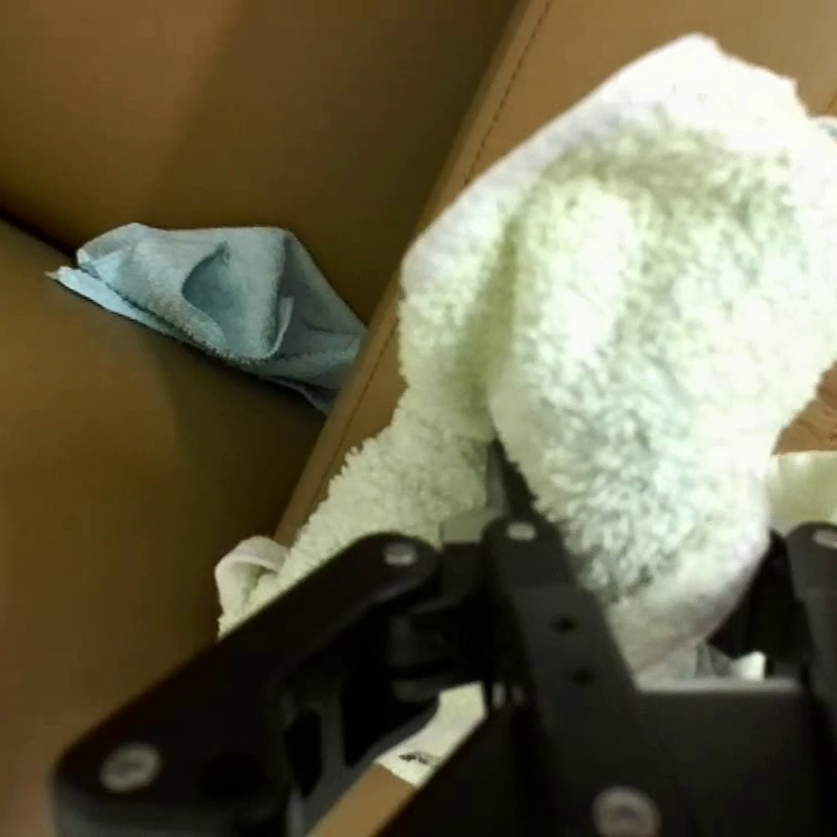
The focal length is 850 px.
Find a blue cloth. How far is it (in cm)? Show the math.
Position in the image: (227, 288)
Opposite edges: (190, 344), (244, 228)
Size in pixels = sqrt((244 - 190)^2 + (344 - 228)^2) = 128 px
Real size: about 8.3 cm
Depth = focal length * real size / size in pixels = 850 * 8.3 / 128 = 55.1 cm
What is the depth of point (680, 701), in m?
0.095
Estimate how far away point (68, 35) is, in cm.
55.1
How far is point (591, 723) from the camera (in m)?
0.081
